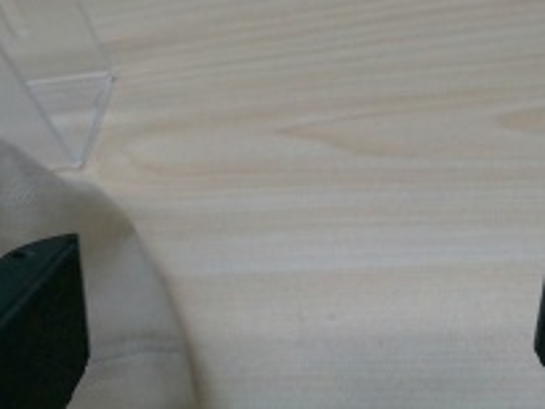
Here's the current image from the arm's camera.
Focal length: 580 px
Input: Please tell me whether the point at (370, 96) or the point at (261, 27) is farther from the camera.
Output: the point at (261, 27)
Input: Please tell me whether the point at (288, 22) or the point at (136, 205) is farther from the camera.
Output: the point at (288, 22)
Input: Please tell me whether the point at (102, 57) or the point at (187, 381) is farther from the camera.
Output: the point at (102, 57)
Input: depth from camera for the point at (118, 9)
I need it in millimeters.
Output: approx. 331 millimetres
